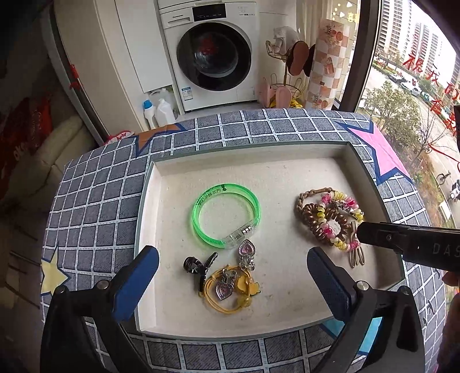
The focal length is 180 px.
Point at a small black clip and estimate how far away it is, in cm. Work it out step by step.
Location: (192, 264)
Opposite edges: (183, 262), (207, 272)
Size in the image = sqrt((207 - 183)^2 + (272 - 262)^2) = 26 px
Real size: about 2.4 cm
Depth = focal length * real size / size in the image = 180 * 2.4 / 26 = 16.6 cm
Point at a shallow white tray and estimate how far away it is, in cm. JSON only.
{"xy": [277, 171], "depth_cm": 23.4}
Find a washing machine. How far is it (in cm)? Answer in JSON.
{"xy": [206, 74], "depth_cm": 95.6}
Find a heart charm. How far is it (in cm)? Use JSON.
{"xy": [224, 290], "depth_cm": 15.8}
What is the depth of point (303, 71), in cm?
86.7
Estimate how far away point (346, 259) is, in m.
0.164
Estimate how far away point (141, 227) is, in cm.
17.7
